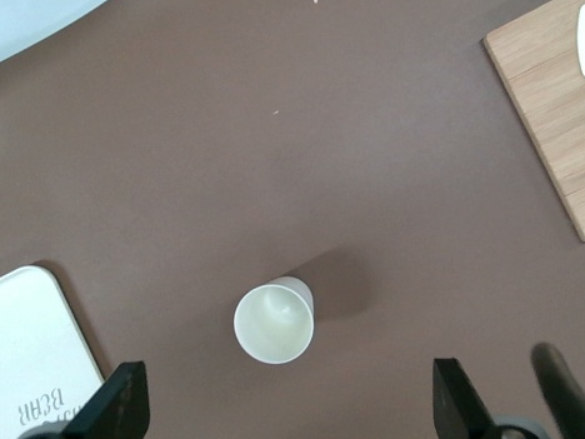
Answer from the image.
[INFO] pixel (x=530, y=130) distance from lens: 47.7 cm
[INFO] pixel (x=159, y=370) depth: 58.3 cm
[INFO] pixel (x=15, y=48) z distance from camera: 57.5 cm
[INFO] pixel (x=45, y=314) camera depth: 59.5 cm
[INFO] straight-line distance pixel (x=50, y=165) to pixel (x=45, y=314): 17.6 cm
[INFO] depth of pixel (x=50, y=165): 57.8 cm
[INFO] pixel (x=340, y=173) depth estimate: 52.3 cm
